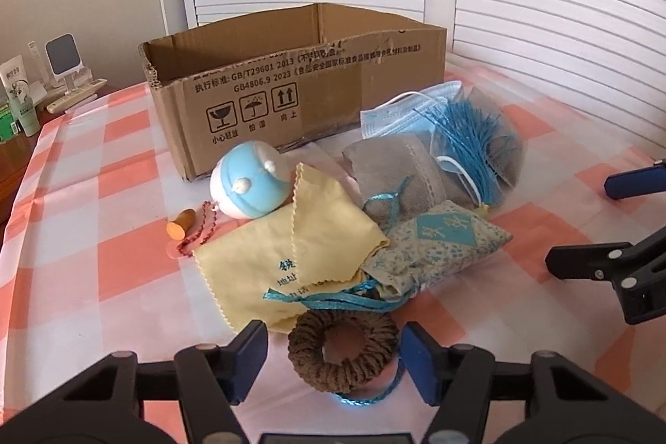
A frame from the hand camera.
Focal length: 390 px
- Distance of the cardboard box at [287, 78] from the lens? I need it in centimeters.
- The cardboard box at [287, 78] sits about 25.6cm away.
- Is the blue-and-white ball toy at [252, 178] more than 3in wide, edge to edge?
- No
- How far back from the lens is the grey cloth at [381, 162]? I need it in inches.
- That's 9.6in.
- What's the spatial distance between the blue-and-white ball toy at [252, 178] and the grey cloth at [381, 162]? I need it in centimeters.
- roughly 8.6cm
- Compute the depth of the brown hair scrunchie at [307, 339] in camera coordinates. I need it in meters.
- It's roughly 0.152m from the lens.
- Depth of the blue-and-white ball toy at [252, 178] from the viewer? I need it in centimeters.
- The blue-and-white ball toy at [252, 178] sits about 20.8cm away.
